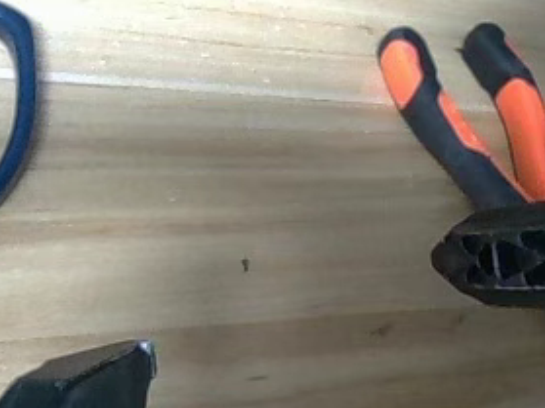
How far back from the lens is the point at (266, 34)?

about 27.4 cm

The point at (403, 104) is how far from the camera?

about 27.3 cm

The point at (167, 10) or the point at (141, 268), which one's closer?

the point at (141, 268)

Estimate the distance between the camera and the point at (24, 2).

about 24.7 cm

Could you check if the point at (428, 362) is closer to the camera than 40 cm?

yes

the point at (184, 90) further than 50 cm from cam

no

How much is the distance from the point at (167, 10) to the point at (266, 34)?

about 3.4 cm

The point at (141, 268) and the point at (184, 90): distance?

about 6.3 cm

